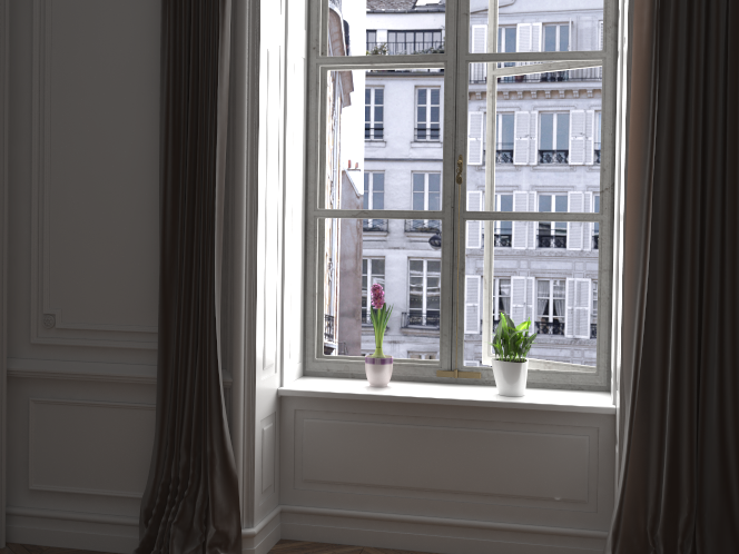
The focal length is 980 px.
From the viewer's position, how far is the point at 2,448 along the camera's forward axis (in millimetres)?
4294

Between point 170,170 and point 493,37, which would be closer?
point 170,170

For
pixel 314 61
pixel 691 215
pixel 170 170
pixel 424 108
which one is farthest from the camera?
pixel 424 108

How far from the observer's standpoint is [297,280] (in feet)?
15.3

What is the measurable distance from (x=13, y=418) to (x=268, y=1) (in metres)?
2.16

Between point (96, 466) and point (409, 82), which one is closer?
point (96, 466)

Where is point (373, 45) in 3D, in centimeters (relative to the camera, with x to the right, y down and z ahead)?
(3, -177, 746)

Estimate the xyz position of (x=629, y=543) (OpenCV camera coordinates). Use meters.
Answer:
(0.97, 0.99, 3.72)

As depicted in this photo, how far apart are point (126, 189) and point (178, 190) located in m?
0.28

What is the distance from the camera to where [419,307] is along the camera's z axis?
24.8 feet

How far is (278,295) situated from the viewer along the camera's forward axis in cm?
443

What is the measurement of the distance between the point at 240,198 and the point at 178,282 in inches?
17.1

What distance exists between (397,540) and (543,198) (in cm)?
362

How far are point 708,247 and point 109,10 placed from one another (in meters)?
2.65

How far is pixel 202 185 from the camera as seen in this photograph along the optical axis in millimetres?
4079

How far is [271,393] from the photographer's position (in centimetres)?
435

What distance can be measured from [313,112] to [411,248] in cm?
295

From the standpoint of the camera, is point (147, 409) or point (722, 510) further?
point (147, 409)

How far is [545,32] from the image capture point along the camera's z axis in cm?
727

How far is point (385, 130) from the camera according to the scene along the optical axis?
750 centimetres

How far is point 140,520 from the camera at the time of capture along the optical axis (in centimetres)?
418

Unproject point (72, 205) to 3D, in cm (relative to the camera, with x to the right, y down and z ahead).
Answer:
(-130, -31, 428)

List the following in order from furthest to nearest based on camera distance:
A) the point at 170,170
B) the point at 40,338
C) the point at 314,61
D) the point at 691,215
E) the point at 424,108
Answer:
1. the point at 424,108
2. the point at 314,61
3. the point at 40,338
4. the point at 170,170
5. the point at 691,215
